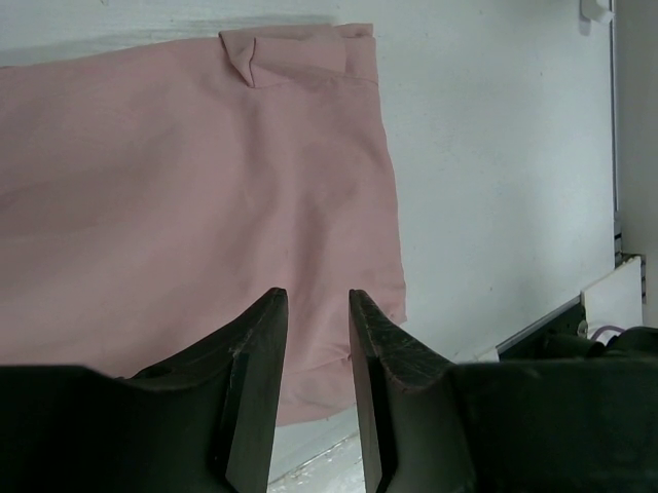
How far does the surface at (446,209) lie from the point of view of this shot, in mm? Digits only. 414
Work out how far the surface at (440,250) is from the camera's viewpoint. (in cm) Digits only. 41.5
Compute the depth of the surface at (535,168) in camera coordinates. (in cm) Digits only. 49.4
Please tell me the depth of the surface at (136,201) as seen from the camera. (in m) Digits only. 0.228
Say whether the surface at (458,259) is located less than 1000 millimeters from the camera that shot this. Yep.
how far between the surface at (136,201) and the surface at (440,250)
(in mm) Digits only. 292
